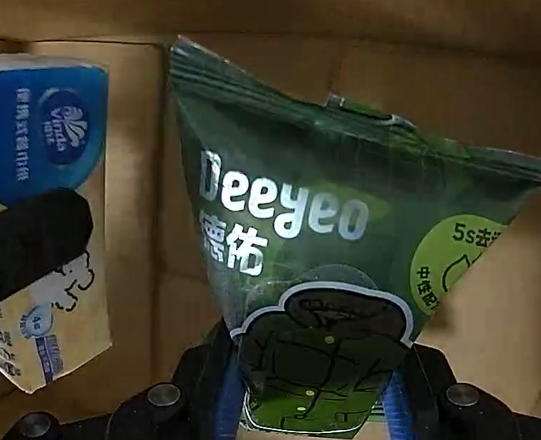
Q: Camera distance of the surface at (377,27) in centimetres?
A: It's 14.2 centimeters away.
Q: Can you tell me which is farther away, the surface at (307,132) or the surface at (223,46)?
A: The surface at (223,46) is the more distant one.
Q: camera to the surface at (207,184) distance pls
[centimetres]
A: That's 8.1 centimeters.
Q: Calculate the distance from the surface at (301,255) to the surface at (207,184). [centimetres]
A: Straight line: 2.2 centimeters.
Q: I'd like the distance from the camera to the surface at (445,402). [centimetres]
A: Close to 7.8 centimeters.
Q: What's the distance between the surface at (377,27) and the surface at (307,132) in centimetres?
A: Roughly 9.1 centimeters in a straight line.
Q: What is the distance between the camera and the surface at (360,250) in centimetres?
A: Close to 8.0 centimeters.
